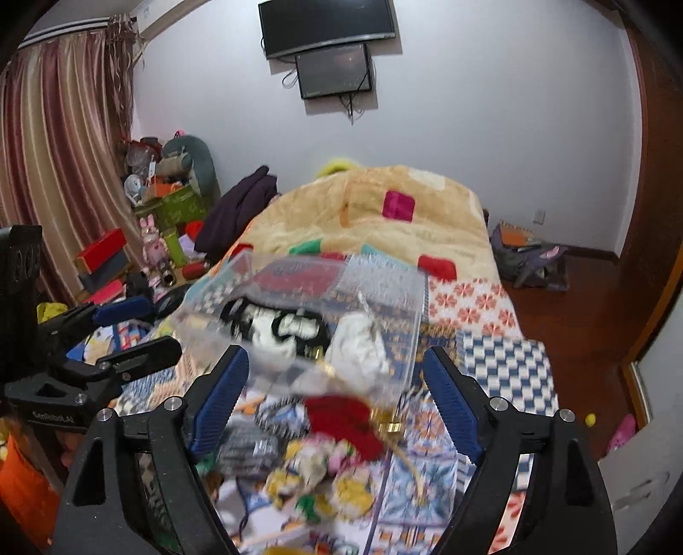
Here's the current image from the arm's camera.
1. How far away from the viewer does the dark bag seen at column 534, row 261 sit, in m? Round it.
1.0 metres.
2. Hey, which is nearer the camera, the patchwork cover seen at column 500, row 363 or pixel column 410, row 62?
The patchwork cover seen at column 500, row 363.
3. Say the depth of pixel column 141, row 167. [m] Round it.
1.5 metres.
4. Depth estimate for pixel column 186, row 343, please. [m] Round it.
0.3 metres.
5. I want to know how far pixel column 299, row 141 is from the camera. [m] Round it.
1.4 metres.
